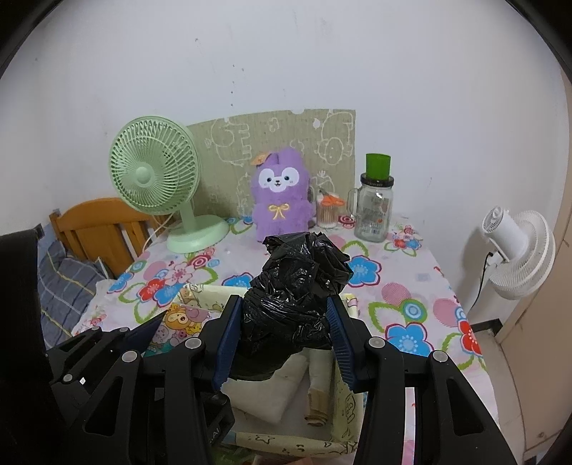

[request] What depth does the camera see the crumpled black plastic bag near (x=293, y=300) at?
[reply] 0.110 m
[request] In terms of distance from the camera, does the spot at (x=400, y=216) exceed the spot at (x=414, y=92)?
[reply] yes
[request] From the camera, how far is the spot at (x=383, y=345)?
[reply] 0.073 m
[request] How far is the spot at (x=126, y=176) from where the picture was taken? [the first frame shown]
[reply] 0.354 m
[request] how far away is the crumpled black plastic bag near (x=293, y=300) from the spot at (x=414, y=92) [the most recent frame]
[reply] 0.593 m
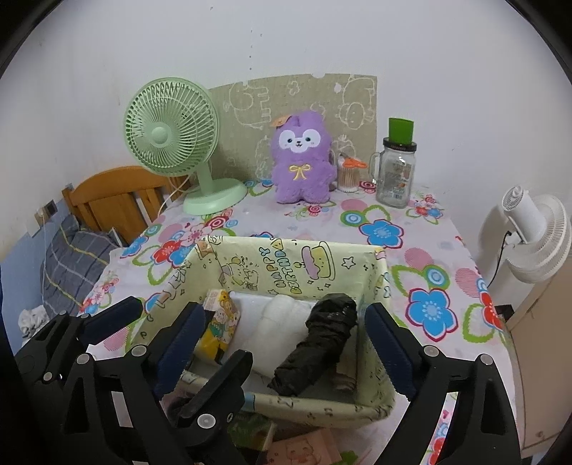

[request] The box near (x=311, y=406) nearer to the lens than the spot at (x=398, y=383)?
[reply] no
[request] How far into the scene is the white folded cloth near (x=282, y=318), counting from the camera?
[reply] 0.221 m
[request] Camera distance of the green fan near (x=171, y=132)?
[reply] 0.331 m
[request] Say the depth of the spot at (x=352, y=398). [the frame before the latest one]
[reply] 0.126 m
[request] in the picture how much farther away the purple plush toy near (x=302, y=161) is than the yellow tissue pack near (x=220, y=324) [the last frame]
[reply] 0.229 m
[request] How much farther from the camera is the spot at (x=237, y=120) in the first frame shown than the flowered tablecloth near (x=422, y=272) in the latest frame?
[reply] 0.206 m
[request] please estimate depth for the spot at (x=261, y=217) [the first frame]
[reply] 0.483 m
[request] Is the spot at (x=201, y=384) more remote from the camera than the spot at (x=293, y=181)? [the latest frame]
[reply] no
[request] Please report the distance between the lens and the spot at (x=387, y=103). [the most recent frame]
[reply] 0.410 m
